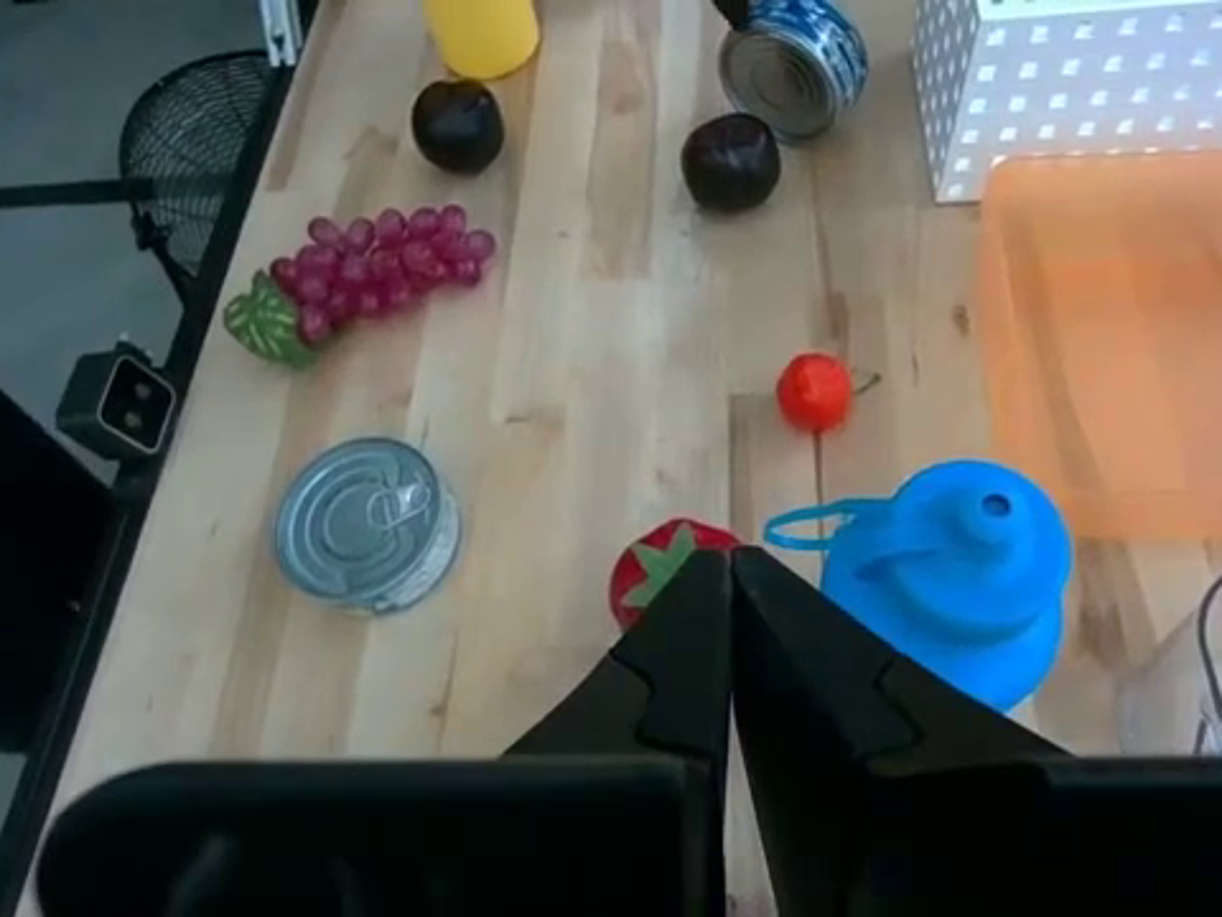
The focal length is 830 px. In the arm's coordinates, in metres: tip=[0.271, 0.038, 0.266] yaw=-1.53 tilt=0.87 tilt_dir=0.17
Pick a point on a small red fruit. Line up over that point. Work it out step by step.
Small red fruit: at (815, 380)
Spot straight below the gripper: (793, 810)
Offset right in the picture ≈ 0.026 m
Offset up in the picture ≈ 0.189 m
Picture right, in the arm's axes = (cos(yaw), sin(yaw)) = (cos(-1.53), sin(-1.53)) = (0.041, -0.999)
Picture up, in the arm's axes = (-sin(yaw), cos(yaw)) = (0.999, 0.041)
Move = offset right × picture right + offset up × picture up = 0.026 × (0.041, -0.999) + 0.189 × (0.999, 0.041) = (0.190, -0.018) m
Goal = tip + move = (0.271, 0.038) + (0.190, -0.018) = (0.461, 0.020) m
Length of the move = √(0.190² + (-0.018)²) = 0.191 m
Lined up before moving (within 0.02 m)? 0.191 ≥ 0.02, so no
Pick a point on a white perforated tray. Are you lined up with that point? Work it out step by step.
White perforated tray: at (1050, 75)
Spot straight below the gripper: (793, 810)
Offset right in the picture ≈ 0.152 m
Offset up in the picture ≈ 0.322 m
Picture right, in the arm's axes = (cos(yaw), sin(yaw)) = (cos(-1.53), sin(-1.53)) = (0.041, -0.999)
Picture up, in the arm's axes = (-sin(yaw), cos(yaw)) = (0.999, 0.041)
Move = offset right × picture right + offset up × picture up = 0.152 × (0.041, -0.999) + 0.322 × (0.999, 0.041) = (0.328, -0.139) m
Goal = tip + move = (0.271, 0.038) + (0.328, -0.139) = (0.599, -0.101) m
Length of the move = √(0.328² + (-0.139)²) = 0.356 m
Lined up (within 0.02 m)? 0.356 ≥ 0.02, so no
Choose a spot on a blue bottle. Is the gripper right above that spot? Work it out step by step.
Blue bottle: at (948, 556)
Spot straight below the gripper: (793, 810)
Offset right in the picture ≈ 0.046 m
Offset up in the picture ≈ 0.040 m
Picture right, in the arm's axes = (cos(yaw), sin(yaw)) = (cos(-1.53), sin(-1.53)) = (0.041, -0.999)
Picture up, in the arm's axes = (-sin(yaw), cos(yaw)) = (0.999, 0.041)
Move = offset right × picture right + offset up × picture up = 0.046 × (0.041, -0.999) + 0.040 × (0.999, 0.041) = (0.042, -0.044) m
Goal = tip + move = (0.271, 0.038) + (0.042, -0.044) = (0.313, -0.006) m
Length of the move = √(0.042² + (-0.044)²) = 0.061 m
Lined up (within 0.02 m)? 0.061 ≥ 0.02, so no
